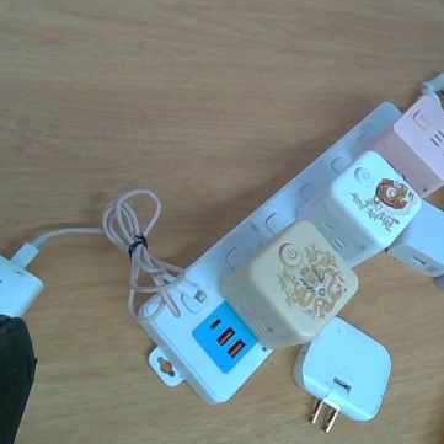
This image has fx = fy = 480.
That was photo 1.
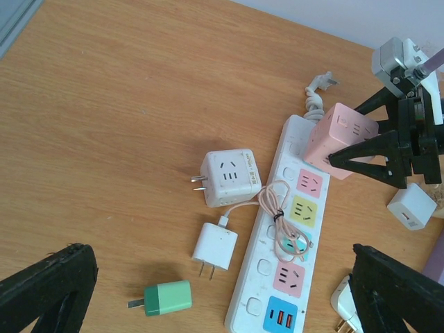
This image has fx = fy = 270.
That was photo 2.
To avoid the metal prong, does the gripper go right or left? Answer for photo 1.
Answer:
left
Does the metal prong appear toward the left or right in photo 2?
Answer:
left
